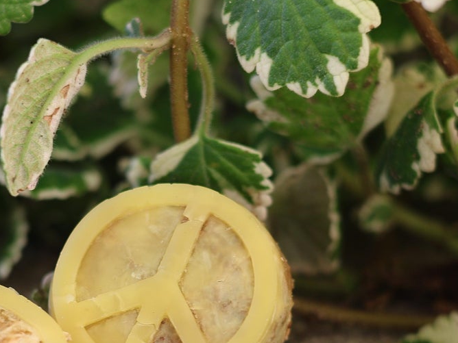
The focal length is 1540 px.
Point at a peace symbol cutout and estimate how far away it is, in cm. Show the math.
Location: (166, 290)
Opposite edges: (64, 328), (275, 250)
Size in pixels = √((275 − 64)² + (328 − 250)²) = 225 px
Actual size ≈ 4.1 cm
Depth = focal length × actual size ÷ size in pixels = 1540 × 4.1 ÷ 225 = 28.1 cm
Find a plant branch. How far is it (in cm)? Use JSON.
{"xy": [456, 69], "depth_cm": 29.9}
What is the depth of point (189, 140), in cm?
29.3
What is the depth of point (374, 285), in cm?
34.4
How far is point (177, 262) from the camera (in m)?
0.277
